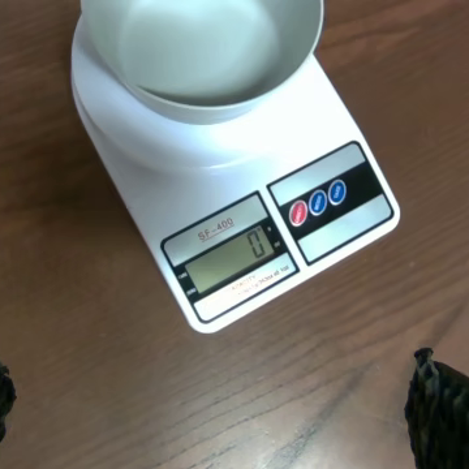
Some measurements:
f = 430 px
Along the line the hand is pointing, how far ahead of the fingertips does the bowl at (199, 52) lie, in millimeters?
Approx. 200 mm.
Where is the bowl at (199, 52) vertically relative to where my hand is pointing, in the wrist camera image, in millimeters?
59 mm up.
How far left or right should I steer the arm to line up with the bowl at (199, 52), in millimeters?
8 mm left.
